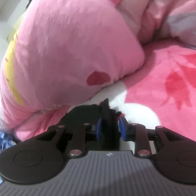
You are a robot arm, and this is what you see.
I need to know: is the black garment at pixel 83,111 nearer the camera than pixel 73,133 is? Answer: No
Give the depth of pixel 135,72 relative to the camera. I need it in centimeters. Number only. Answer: 21.4
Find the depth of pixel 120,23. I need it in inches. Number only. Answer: 5.7
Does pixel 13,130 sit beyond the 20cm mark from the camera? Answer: Yes
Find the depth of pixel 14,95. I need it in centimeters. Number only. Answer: 22.8
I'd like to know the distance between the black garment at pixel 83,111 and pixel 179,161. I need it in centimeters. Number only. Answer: 17.7
